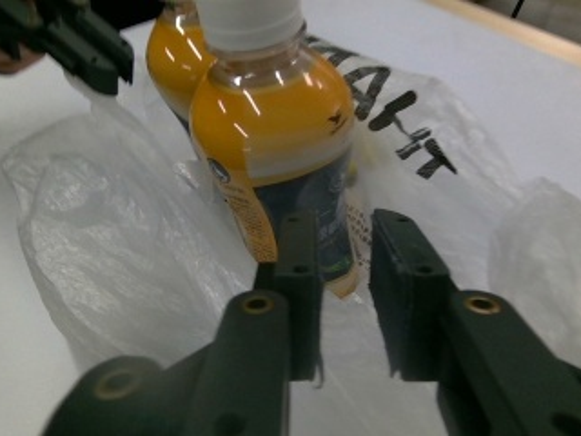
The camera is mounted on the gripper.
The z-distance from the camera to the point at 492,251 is 22.8 cm.
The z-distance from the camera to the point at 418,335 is 7.5 cm.
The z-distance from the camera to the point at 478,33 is 38.8 cm.
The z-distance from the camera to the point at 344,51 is 39.1 cm.
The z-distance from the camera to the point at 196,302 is 23.4 cm.
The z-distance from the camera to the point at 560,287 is 20.2 cm.
